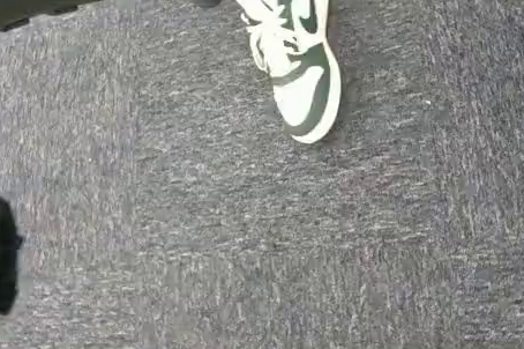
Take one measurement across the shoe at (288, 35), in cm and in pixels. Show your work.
Physical size ≈ 10.8 cm
Edge pixels: (253, 54), (328, 14)
Size in pixels = √((328 - 253)² + (54 - 14)²) = 85 px
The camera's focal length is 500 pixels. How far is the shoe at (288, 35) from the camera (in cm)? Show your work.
Distance from the camera = focal length × physical size / size in pixels = 500 × 10.8 / 85 = 63.5 cm
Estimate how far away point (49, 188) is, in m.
0.861
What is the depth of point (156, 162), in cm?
75.1
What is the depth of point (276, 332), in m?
0.606
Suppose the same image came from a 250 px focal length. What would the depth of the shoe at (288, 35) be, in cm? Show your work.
Distance from the camera = focal length × physical size / size in pixels = 250 × 10.8 / 85 = 31.8 cm
